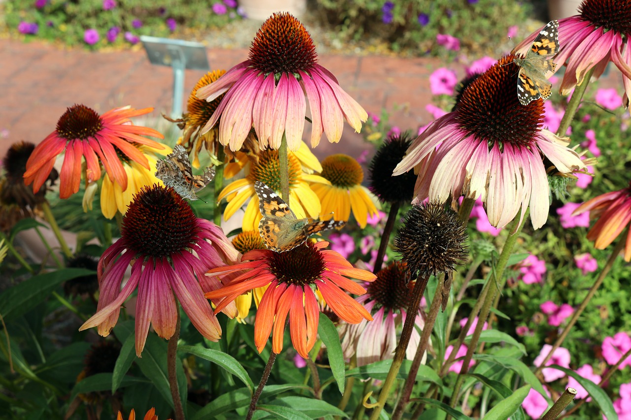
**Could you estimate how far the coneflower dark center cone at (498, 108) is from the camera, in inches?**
14.0 in

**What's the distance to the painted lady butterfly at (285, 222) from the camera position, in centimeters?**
35.5 cm

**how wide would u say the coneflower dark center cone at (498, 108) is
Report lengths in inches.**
1.5 in

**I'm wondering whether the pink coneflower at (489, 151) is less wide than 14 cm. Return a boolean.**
true

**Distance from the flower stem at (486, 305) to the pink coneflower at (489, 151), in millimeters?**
90 mm

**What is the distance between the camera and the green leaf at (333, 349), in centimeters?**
35.8 cm

